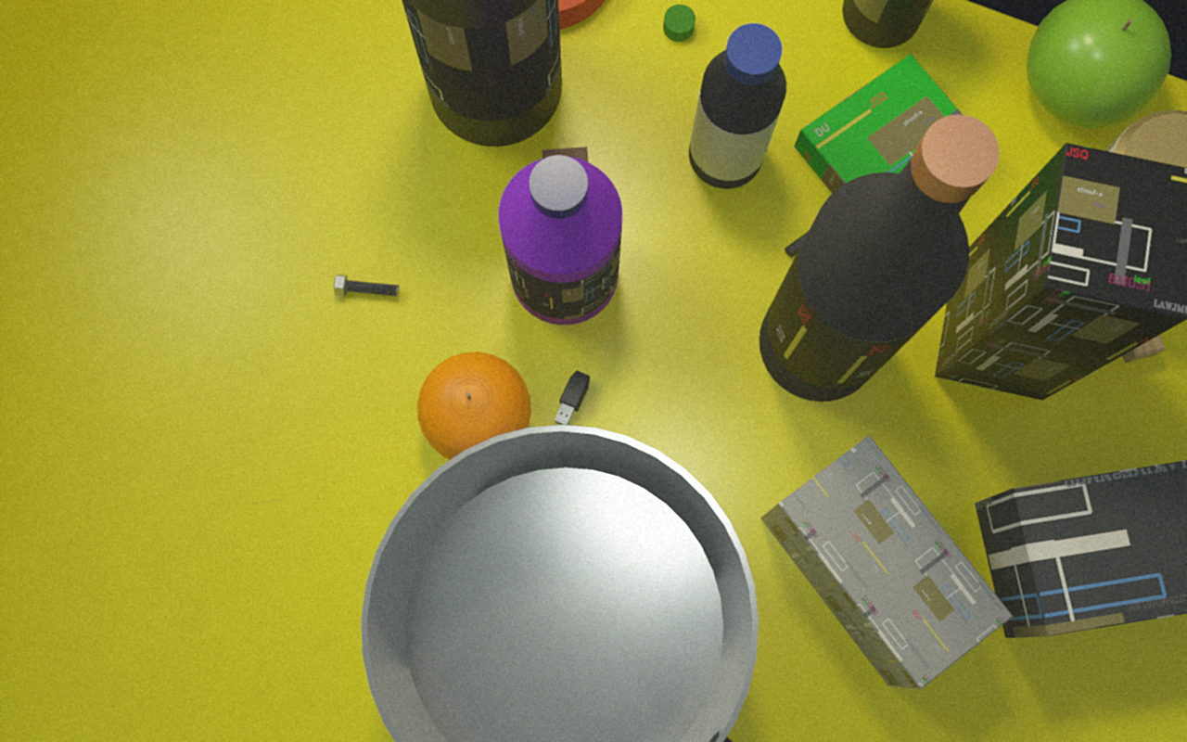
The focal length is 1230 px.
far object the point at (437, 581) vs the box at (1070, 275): The point at (437, 581)
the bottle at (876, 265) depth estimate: 21.8 in
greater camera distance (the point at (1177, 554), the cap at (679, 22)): The cap at (679, 22)
